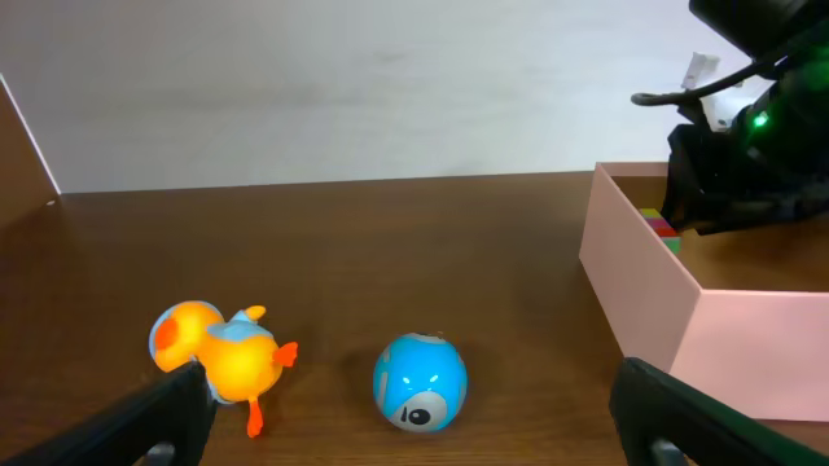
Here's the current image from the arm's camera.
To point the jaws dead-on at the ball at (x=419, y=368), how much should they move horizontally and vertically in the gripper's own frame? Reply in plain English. The in-plane displacement from the gripper axis to the ball at (x=419, y=368) amounts to 0.2 centimetres to the right and 10.5 centimetres down.
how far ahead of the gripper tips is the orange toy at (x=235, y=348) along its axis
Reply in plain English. The forward distance from the fingertips along the tool axis to the orange toy at (x=235, y=348) is 14.1 centimetres.
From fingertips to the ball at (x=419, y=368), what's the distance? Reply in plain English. The ball at (x=419, y=368) sits 15.5 centimetres from the gripper's fingertips.
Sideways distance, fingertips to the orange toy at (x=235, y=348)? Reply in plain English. Lining my fingers up with the orange toy at (x=235, y=348) takes a sideways move of 11.7 centimetres to the left.
